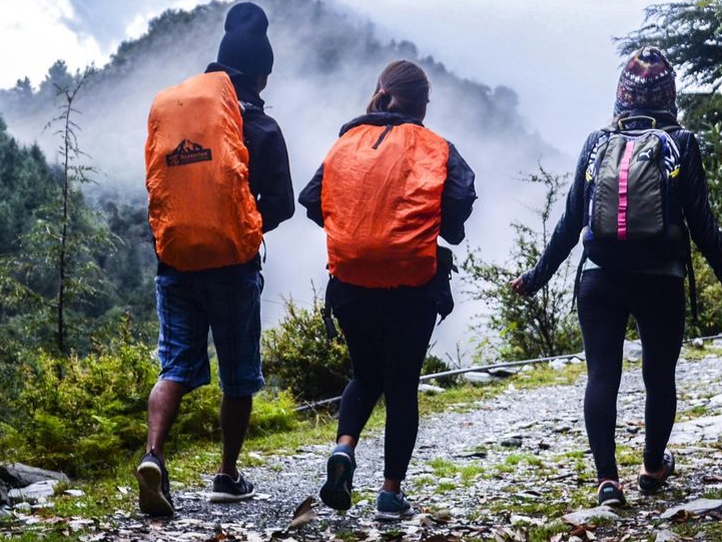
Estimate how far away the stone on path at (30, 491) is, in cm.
575.0
